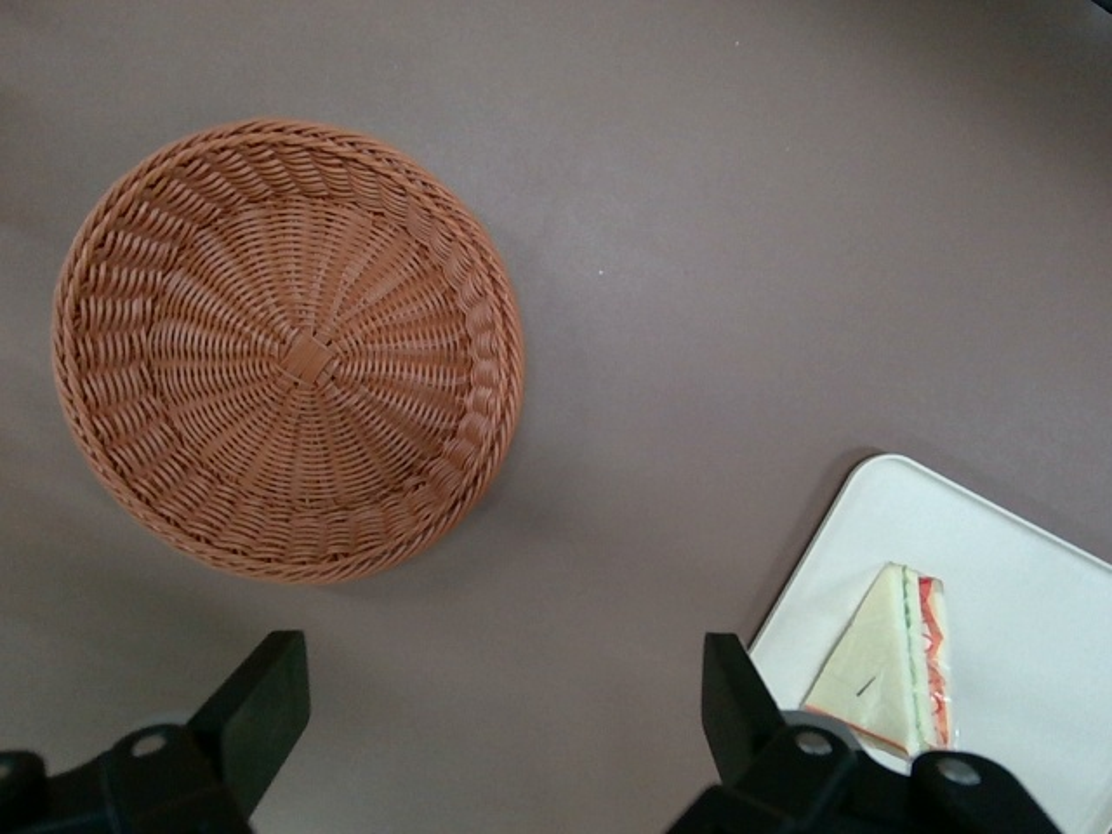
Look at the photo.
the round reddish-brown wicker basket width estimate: 29.1 cm
